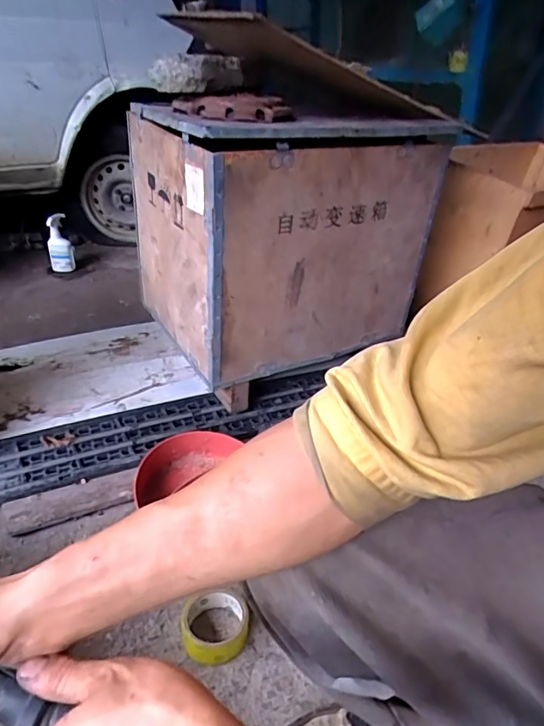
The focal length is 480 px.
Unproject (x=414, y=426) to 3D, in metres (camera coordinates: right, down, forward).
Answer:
(0.080, 0.036, 0.273)

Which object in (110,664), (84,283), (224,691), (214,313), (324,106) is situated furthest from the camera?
(84,283)

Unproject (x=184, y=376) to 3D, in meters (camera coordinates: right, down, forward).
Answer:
(-0.231, 0.035, 1.265)

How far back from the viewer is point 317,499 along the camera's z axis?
0.292 m

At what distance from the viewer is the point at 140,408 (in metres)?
1.148

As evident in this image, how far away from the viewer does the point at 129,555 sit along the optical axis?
288 millimetres

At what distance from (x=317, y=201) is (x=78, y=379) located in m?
0.756

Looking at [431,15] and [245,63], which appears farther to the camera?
[431,15]

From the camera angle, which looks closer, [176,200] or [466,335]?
[466,335]

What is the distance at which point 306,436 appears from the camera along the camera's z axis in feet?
0.987

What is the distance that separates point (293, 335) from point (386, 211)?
337mm

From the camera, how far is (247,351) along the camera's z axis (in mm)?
1055

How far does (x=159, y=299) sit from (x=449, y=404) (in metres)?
0.987

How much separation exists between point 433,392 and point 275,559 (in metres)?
0.139

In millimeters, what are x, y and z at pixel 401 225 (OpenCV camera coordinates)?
(288, -307, 1075)

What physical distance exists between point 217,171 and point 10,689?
2.364 feet

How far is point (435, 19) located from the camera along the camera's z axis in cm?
204.2

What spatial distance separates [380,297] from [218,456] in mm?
541

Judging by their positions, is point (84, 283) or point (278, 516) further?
point (84, 283)

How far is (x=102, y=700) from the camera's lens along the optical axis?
0.807 ft

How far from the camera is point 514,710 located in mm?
352

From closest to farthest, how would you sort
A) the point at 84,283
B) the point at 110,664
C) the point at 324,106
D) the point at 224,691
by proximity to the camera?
1. the point at 110,664
2. the point at 224,691
3. the point at 324,106
4. the point at 84,283

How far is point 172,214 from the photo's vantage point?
0.981 m
